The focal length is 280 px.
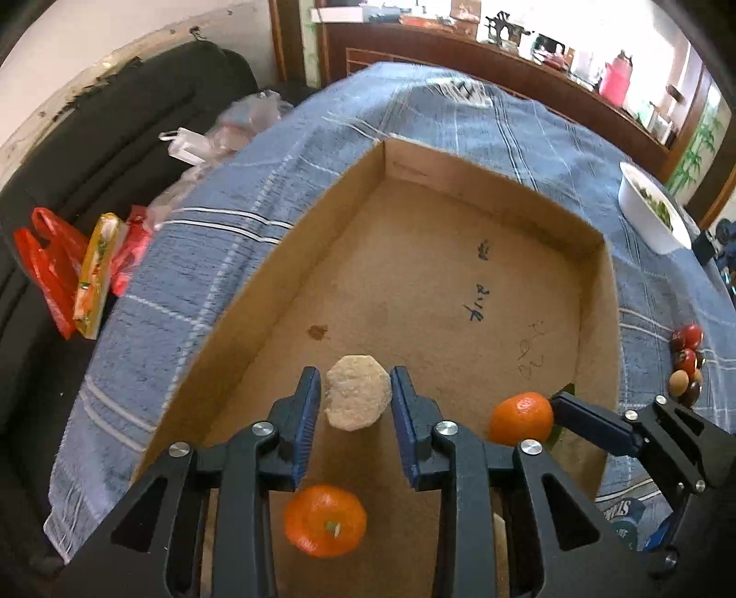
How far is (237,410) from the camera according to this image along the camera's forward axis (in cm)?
13.7

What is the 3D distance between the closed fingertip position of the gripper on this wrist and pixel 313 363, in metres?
0.029

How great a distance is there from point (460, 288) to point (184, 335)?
0.172m

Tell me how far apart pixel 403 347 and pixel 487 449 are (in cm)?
8.7

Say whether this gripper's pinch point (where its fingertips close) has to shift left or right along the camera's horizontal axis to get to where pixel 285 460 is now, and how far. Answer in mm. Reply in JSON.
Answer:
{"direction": "left", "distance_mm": 19}

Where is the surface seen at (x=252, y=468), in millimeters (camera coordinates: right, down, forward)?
(-26, 43, 61)

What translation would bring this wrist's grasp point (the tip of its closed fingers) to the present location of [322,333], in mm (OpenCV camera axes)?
(-17, -17, 28)

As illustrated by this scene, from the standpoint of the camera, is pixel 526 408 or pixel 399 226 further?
pixel 399 226

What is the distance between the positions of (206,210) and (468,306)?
0.201 m

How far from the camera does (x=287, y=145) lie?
0.748 ft

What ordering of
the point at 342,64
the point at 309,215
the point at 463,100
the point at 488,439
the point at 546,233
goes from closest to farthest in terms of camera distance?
the point at 488,439 < the point at 309,215 < the point at 546,233 < the point at 463,100 < the point at 342,64

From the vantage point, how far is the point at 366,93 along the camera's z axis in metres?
0.289

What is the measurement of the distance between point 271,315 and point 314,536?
0.381 feet

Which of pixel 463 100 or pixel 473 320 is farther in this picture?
pixel 463 100

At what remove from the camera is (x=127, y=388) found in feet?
0.399

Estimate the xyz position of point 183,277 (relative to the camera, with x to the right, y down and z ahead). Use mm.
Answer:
(-112, -16, 163)

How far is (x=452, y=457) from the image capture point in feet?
0.218

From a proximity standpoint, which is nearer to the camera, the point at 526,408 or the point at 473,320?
the point at 526,408

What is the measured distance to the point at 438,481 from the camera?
0.215ft

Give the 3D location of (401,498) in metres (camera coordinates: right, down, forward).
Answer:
(0.024, 0.097, 0.114)

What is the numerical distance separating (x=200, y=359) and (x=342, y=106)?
0.293 m

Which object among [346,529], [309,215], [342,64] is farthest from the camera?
[342,64]

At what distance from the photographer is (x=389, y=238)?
19.2 cm

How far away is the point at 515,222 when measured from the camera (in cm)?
20.0

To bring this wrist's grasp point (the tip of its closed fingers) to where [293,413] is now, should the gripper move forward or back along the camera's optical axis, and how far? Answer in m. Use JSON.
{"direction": "back", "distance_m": 0.042}

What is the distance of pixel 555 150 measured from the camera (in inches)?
11.21

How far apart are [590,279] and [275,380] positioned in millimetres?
238
